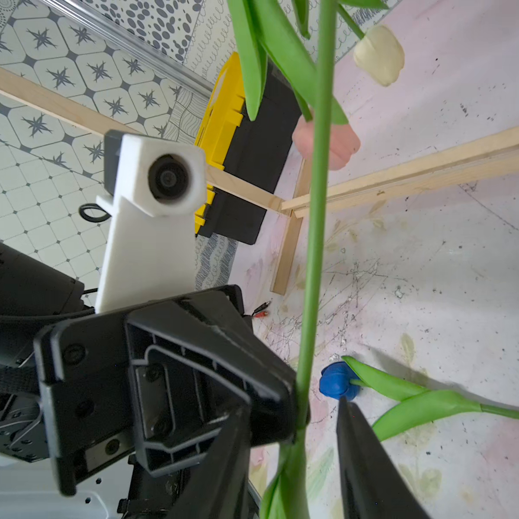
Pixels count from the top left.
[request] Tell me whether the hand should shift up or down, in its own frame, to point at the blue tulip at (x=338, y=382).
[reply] down
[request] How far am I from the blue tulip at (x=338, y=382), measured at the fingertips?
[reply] 21.2 centimetres
